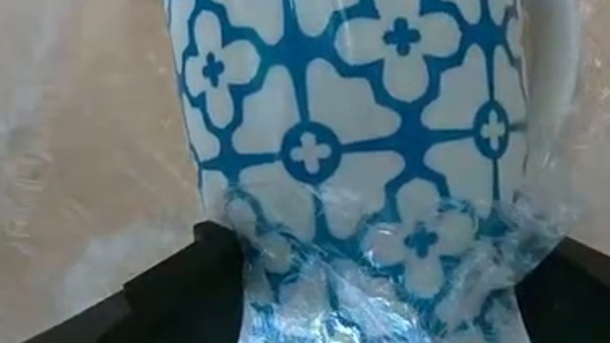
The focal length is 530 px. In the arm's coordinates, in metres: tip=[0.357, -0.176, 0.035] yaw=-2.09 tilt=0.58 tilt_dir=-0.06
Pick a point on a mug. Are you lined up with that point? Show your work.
Mug: pixel (372, 122)
Where the gripper would land: (380, 244)
Error right in the picture ~ 0.005 m
Error up in the picture ~ 0.020 m
Picture right, in the arm's axes = (cos(yaw), sin(yaw)) = (cos(-2.09), sin(-2.09)) = (-0.496, -0.868)
Picture up, in the arm's axes = (-sin(yaw), cos(yaw)) = (0.868, -0.496)
Move = error right * picture right + error up * picture up = 0.005 * (-0.496, -0.868) + 0.020 * (0.868, -0.496) = (0.015, -0.014) m
Target = tip + move = (0.357, -0.176) + (0.015, -0.014) = (0.372, -0.190) m
Length of the move = sqrt(0.015**2 + (-0.014)**2) = 0.021 m
Lined up (within 0.02 m)? 0.021 >= 0.02, so no
